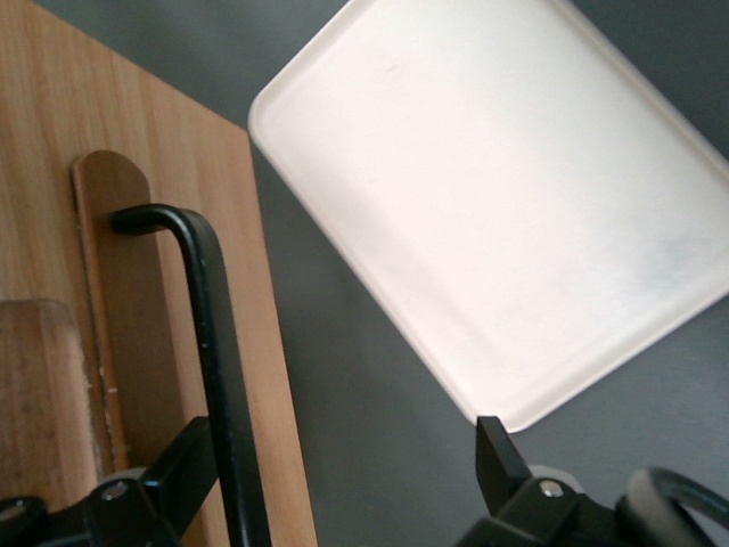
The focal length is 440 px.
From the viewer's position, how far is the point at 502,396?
37.7 cm

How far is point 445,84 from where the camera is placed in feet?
1.252

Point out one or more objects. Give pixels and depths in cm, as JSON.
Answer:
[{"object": "black handle", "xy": [215, 342], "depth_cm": 13.5}]

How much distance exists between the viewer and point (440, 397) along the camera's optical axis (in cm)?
39.2

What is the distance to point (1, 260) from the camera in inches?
5.19

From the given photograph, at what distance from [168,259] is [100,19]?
45.0cm

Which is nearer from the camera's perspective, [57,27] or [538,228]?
[57,27]

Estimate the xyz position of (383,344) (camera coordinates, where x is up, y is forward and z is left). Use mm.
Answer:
(-65, 404, -13)

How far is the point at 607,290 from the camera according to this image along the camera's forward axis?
0.352 m

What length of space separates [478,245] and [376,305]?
10.6 cm

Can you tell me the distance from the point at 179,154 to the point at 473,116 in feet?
0.828

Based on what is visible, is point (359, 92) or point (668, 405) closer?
point (668, 405)

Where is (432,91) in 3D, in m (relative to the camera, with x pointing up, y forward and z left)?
(0.161, 0.385, -0.055)

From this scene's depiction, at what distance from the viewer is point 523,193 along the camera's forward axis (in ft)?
1.205

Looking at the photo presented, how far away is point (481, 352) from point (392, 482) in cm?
14.8

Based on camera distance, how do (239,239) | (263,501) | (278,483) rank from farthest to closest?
(239,239)
(278,483)
(263,501)

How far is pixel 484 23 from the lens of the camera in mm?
370

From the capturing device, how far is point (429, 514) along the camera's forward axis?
1.297ft
